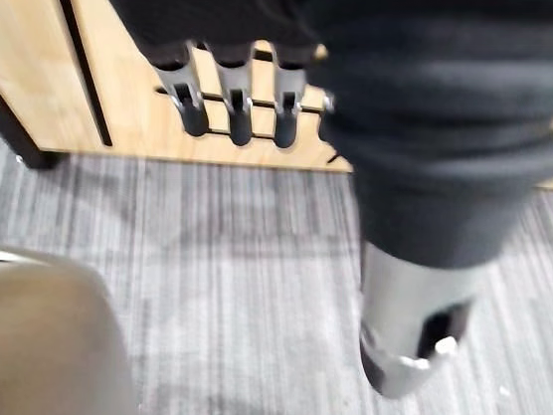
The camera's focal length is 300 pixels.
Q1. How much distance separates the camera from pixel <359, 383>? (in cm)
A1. 68.0 centimeters.

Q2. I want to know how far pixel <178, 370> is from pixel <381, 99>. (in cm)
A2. 66.1 centimeters.

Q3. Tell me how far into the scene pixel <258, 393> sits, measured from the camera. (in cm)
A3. 61.0 centimeters.

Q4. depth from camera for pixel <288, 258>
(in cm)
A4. 73.6 centimeters.

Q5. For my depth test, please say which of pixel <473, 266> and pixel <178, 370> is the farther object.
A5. Pixel <178, 370>.

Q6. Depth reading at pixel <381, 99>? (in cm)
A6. 5.8 centimeters.

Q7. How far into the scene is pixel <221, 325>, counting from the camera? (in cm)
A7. 63.7 centimeters.

